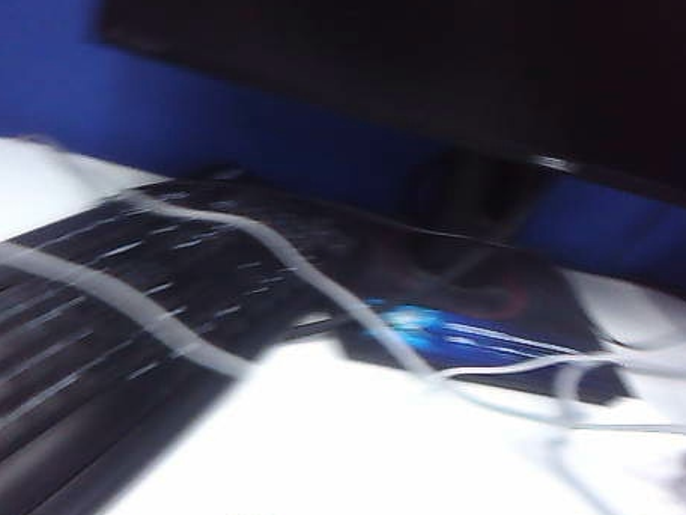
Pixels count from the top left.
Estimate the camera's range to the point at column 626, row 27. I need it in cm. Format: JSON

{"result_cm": 42.3}

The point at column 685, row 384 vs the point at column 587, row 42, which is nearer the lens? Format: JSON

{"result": "point at column 587, row 42"}

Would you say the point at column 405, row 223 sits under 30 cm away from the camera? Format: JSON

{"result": false}

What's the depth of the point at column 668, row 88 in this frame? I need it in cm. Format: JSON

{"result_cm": 45.0}

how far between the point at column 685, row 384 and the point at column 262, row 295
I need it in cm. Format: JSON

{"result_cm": 36.6}

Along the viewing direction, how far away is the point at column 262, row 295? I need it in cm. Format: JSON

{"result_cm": 42.4}

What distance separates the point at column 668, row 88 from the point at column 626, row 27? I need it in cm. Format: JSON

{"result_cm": 5.6}

